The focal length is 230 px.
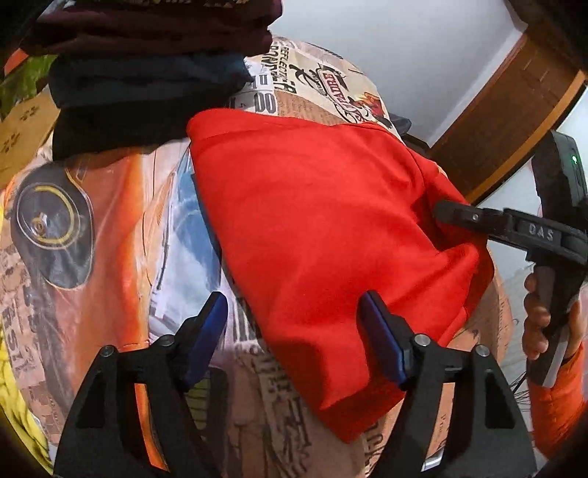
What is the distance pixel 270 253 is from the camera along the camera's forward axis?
4.85 inches

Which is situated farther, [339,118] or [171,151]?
[339,118]

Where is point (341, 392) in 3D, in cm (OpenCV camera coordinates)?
(2.4, 7.7, 8.9)

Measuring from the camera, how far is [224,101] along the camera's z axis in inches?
10.55

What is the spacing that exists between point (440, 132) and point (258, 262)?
222.9cm

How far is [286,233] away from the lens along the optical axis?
126 mm

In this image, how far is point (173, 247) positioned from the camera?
159 mm

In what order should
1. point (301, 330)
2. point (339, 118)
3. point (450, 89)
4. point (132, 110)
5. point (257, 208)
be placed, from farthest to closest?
point (450, 89) > point (339, 118) > point (132, 110) > point (257, 208) > point (301, 330)

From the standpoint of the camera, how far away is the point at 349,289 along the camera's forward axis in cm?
11.9

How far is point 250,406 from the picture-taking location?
10.1cm

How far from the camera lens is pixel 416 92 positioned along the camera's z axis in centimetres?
129.9

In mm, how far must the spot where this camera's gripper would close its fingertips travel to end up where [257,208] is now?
56

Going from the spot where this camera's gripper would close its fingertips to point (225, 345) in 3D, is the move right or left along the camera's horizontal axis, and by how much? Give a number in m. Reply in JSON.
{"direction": "left", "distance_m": 0.042}

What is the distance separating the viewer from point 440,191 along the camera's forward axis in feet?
0.621

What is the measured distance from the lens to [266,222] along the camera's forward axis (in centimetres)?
13.0

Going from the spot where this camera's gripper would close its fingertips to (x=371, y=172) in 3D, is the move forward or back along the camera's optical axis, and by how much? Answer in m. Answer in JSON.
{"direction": "forward", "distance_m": 0.054}

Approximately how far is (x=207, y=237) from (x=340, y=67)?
0.694m

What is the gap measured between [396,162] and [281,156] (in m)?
0.123

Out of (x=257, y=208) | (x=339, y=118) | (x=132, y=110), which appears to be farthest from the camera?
(x=339, y=118)

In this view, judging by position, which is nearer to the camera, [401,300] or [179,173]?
[401,300]

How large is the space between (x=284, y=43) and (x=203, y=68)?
46.9 centimetres

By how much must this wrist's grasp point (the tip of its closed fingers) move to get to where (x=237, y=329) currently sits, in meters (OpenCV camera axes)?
(-0.036, 0.025, 0.001)

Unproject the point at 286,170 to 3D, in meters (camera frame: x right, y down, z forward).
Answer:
(-0.005, -0.045, 0.149)

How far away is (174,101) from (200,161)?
0.382 feet

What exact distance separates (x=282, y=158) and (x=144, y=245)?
0.436 feet

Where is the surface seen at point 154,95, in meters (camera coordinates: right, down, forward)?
(-0.149, -0.149, 0.170)
